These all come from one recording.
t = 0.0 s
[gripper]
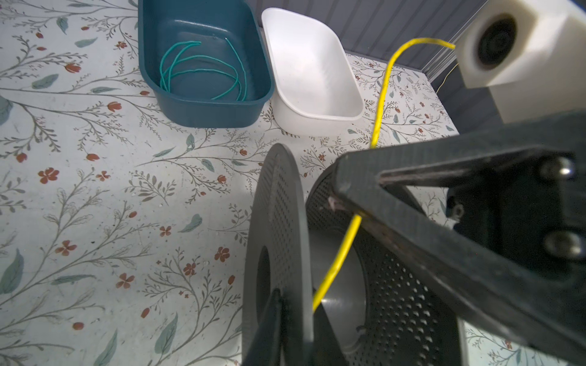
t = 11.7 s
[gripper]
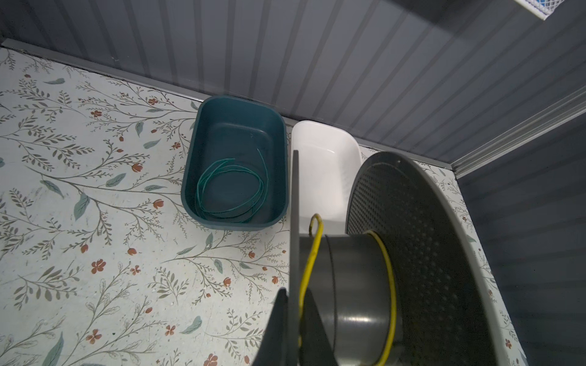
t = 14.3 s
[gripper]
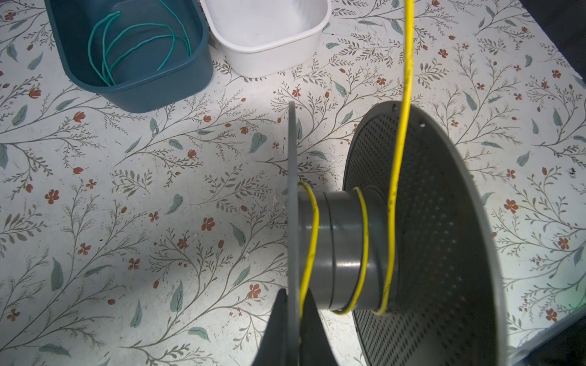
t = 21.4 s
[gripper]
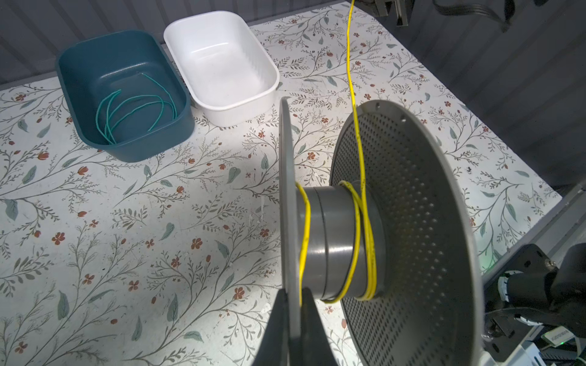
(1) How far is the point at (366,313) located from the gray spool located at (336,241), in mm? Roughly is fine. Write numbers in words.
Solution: Sixty-one millimetres.
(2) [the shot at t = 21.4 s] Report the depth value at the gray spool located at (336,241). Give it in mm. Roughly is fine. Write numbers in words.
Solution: One hundred twenty-six millimetres.
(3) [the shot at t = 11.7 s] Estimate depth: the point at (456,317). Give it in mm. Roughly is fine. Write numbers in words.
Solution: Seventy-nine millimetres.
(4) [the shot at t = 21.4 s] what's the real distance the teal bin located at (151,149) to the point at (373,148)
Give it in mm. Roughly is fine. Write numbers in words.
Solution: Three hundred fifty-six millimetres.
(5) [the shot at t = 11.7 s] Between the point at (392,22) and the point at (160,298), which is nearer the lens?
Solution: The point at (160,298).
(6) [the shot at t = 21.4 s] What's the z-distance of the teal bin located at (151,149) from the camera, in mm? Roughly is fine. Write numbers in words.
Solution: Three hundred forty-four millimetres.
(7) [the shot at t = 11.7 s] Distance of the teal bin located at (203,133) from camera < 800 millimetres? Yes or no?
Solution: Yes.
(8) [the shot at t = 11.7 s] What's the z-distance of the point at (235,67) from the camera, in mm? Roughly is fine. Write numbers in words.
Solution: Four hundred forty-two millimetres.
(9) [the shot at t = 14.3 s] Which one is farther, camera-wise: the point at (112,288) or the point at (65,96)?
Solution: The point at (65,96).
